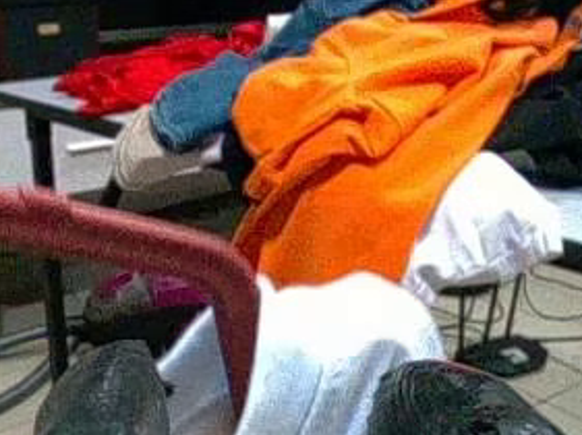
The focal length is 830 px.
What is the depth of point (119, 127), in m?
0.916
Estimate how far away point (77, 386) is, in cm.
9.1
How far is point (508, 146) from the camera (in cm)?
64.9
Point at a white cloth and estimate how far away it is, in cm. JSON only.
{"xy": [493, 224], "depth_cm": 59.3}
